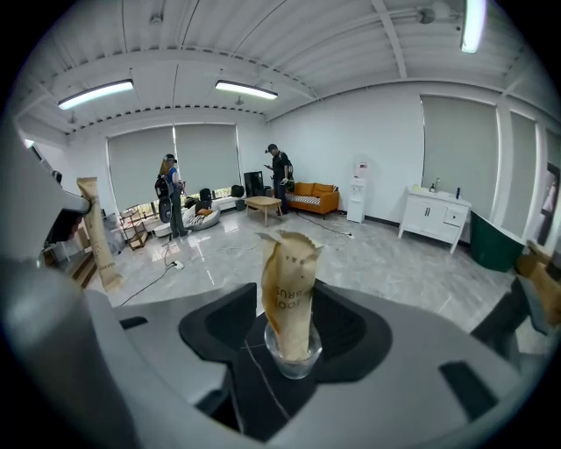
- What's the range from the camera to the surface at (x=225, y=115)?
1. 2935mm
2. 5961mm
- 1
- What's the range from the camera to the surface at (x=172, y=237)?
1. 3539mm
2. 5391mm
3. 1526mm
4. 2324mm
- 4
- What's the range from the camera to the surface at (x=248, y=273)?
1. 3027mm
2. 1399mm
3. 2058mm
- 2
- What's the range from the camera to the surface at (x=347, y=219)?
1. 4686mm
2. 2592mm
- 2
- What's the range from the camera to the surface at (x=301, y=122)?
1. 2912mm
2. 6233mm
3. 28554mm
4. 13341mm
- 1
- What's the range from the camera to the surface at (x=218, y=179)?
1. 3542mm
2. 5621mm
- 1
